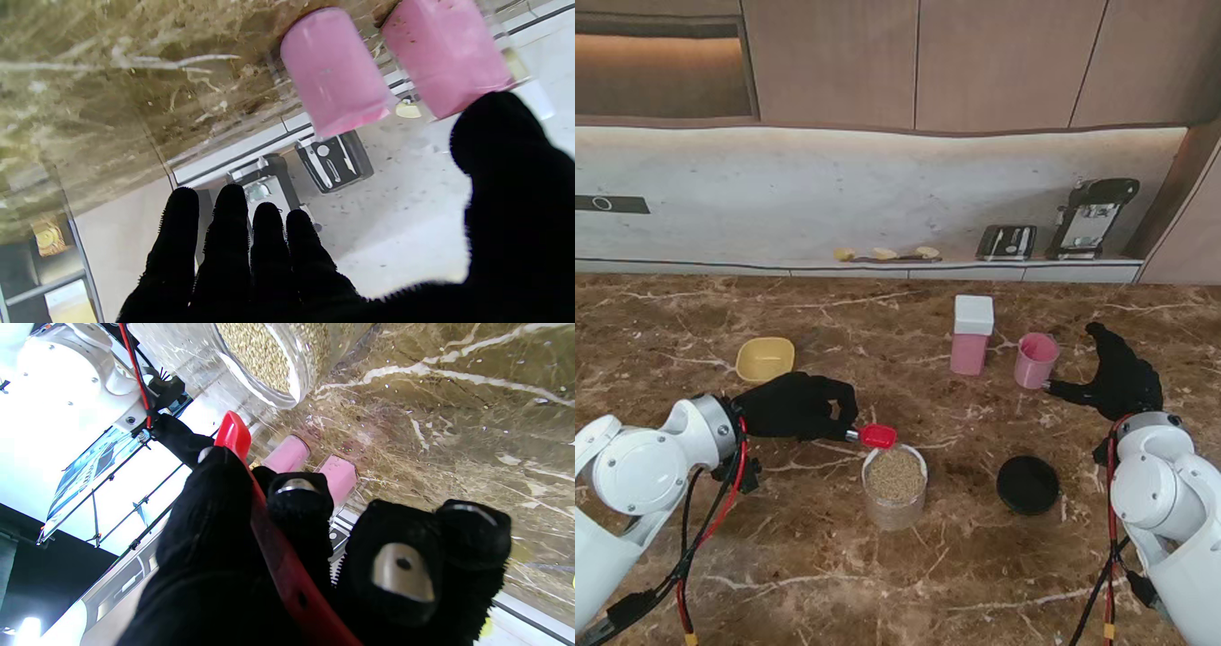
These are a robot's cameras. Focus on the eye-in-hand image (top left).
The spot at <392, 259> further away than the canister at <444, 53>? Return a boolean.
true
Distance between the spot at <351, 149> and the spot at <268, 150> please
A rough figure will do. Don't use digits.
one hundred fifty millimetres
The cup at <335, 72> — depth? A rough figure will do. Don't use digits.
one hundred sixty-nine millimetres
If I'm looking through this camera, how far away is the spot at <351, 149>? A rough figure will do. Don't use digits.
four hundred thirty-three millimetres
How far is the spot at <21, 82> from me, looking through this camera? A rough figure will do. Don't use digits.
one hundred twenty-four millimetres
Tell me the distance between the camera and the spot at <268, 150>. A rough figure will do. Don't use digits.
four hundred fifty-six millimetres
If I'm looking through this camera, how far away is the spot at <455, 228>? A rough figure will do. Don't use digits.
three hundred eighty-nine millimetres
